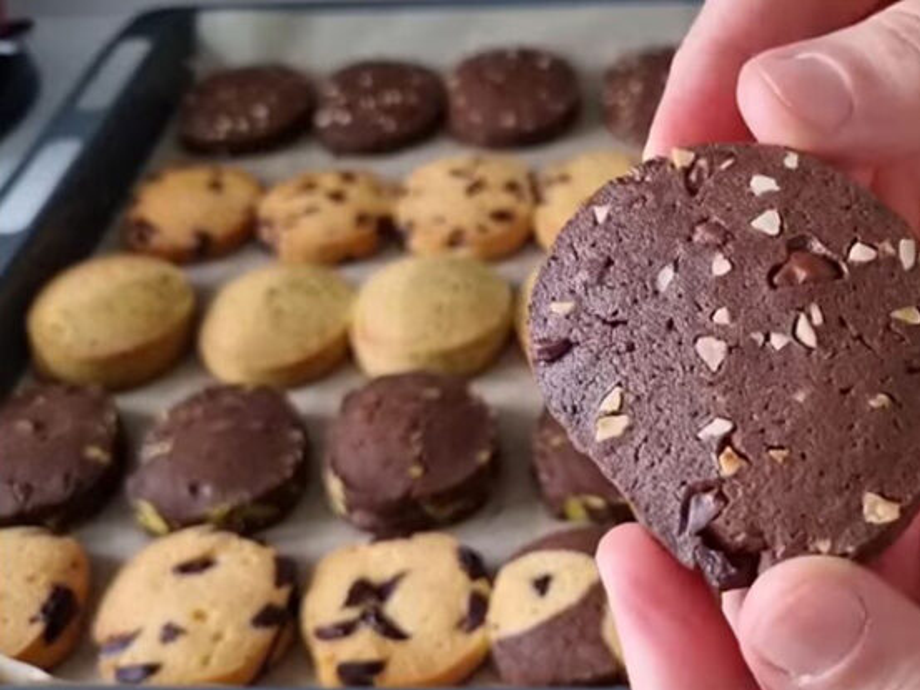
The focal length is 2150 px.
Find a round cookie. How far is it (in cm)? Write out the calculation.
Pixel: (751, 358)
Endpoints: (604, 188), (900, 531)
Size in the image = √((900 - 604)² + (531 - 188)²) = 453 px
Physical size ≈ 5.8 cm
Distance from the camera = focal length × physical size / size in the image = 2150 × 5.8 / 453 = 27.5 cm
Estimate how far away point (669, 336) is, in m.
0.276
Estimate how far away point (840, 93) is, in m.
0.286
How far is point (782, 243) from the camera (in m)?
0.280
